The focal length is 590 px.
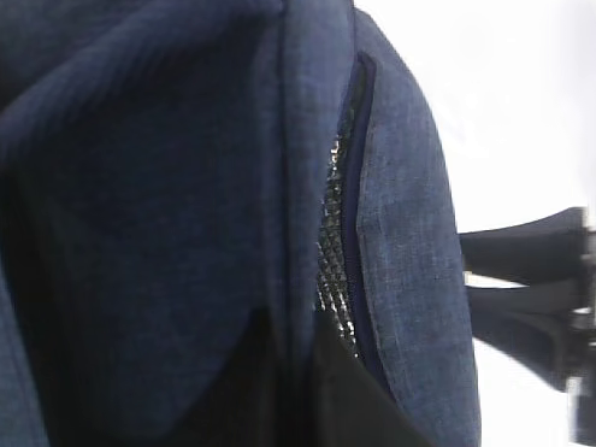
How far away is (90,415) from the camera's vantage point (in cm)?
12.5

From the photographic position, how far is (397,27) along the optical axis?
39.8 centimetres

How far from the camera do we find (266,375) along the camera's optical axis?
9.1 cm

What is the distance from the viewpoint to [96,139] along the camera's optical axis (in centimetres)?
11.1

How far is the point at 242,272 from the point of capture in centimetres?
11.4

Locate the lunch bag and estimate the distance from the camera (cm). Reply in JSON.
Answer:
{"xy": [135, 168], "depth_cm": 11.3}

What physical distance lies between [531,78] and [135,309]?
0.44m

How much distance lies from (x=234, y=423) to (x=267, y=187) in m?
0.04

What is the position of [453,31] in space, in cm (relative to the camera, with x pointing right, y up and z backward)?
(11.4, 14.0, -43.4)

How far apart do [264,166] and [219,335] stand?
35 millimetres

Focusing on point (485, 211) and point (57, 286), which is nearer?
point (57, 286)

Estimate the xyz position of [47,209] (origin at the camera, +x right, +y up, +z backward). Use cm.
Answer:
(-4.9, 0.3, -11.6)

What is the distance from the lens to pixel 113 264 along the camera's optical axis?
118 millimetres

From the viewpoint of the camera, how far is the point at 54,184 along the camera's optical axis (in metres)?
0.11

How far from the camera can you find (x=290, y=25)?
4.00 inches

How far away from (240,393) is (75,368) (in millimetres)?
53

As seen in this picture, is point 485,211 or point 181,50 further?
point 485,211
